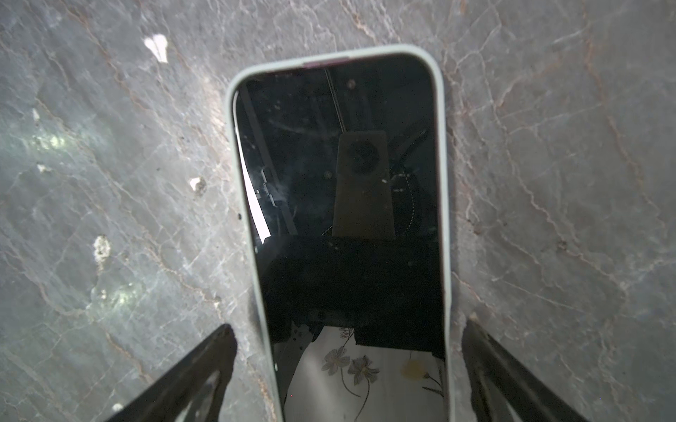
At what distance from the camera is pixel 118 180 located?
0.100 m

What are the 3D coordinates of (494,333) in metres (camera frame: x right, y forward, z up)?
(0.063, 0.102, -0.053)

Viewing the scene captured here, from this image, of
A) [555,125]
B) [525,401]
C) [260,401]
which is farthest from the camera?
[260,401]

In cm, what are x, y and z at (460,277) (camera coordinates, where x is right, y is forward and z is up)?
(4.7, 9.9, -2.9)

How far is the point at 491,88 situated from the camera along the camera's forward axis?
0.088 metres

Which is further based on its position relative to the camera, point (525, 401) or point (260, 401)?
point (260, 401)

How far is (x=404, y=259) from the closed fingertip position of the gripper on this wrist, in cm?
3.8

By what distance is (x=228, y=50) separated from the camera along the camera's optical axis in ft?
0.296

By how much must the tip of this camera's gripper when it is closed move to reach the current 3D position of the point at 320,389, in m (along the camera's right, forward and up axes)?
(-0.011, 0.016, -0.031)

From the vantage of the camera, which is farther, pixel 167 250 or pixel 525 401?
pixel 167 250

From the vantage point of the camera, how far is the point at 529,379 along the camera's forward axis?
0.233 ft

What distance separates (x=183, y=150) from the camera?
0.097 metres

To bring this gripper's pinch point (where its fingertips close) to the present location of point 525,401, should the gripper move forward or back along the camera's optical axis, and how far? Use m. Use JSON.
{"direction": "back", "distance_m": 0.028}

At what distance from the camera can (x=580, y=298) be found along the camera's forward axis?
9.9 centimetres

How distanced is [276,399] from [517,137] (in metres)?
0.148

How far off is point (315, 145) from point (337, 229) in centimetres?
3.2

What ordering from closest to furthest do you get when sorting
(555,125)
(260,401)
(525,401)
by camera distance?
1. (525,401)
2. (555,125)
3. (260,401)

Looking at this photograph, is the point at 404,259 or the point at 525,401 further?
the point at 404,259

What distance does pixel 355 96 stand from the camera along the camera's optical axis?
0.086 metres

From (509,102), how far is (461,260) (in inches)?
2.34

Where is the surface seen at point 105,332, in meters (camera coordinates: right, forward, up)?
(-0.112, 0.110, -0.056)

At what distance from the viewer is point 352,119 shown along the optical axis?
8.9cm

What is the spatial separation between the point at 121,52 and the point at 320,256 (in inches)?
4.23

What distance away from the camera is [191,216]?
100mm

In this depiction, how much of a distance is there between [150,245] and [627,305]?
202 mm

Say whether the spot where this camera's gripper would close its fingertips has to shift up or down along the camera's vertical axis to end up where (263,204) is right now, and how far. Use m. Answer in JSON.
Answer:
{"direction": "up", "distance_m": 0.050}

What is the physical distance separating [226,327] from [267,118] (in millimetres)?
73
